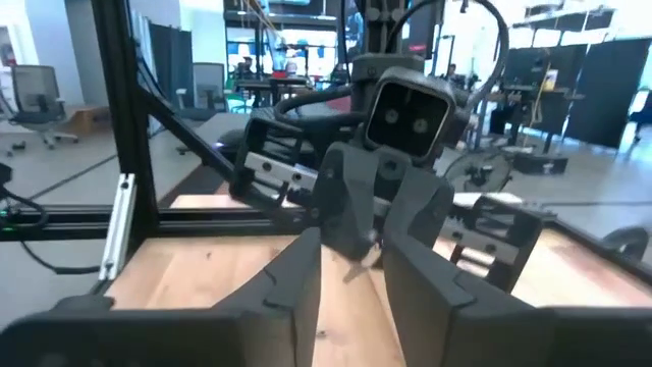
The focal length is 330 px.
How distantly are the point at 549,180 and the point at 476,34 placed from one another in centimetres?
222.0

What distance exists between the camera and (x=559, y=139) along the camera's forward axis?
14.729ft

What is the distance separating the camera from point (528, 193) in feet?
10.508

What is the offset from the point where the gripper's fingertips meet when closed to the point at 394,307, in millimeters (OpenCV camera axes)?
(10, 16, -16)

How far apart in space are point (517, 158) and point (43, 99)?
5.458 metres

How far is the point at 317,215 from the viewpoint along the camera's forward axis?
0.189 metres

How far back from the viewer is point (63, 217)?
526 mm

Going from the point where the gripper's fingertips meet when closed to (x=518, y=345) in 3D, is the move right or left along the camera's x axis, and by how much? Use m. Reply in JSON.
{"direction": "right", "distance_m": 0.016}

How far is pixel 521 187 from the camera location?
3.360m

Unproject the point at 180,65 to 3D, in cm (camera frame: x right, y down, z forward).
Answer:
(-200.9, -169.0, 465.3)

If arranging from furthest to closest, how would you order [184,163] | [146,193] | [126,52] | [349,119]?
[184,163] > [146,193] > [126,52] > [349,119]

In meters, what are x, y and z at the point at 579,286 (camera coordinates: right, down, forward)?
(0.349, 0.138, 0.447)

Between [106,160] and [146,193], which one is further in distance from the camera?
[106,160]

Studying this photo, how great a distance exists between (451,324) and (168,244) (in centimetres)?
51.9

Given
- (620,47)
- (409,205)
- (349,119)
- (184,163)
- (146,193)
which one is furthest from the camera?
(620,47)

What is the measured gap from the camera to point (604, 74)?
4094mm

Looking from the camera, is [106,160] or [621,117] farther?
[621,117]

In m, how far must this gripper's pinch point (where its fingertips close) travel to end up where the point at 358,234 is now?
0.043

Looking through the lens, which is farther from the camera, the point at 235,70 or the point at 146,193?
the point at 235,70

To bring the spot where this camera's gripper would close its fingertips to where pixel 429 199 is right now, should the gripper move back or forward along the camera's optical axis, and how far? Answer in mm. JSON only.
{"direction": "forward", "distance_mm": 65}

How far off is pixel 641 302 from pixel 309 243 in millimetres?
545

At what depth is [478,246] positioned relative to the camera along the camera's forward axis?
196mm

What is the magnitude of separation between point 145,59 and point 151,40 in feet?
15.447

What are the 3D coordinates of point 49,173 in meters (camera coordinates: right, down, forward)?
(-2.583, -0.110, 3.098)

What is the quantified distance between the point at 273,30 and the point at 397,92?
15.217ft

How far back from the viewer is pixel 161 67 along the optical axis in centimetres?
443.5

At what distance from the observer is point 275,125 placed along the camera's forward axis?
8.33 inches
